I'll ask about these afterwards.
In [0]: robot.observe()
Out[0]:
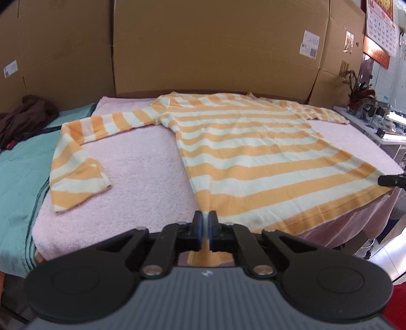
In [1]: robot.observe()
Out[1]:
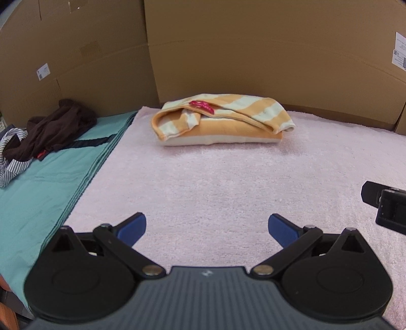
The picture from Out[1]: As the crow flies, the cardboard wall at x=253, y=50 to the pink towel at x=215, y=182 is 26.0 cm.
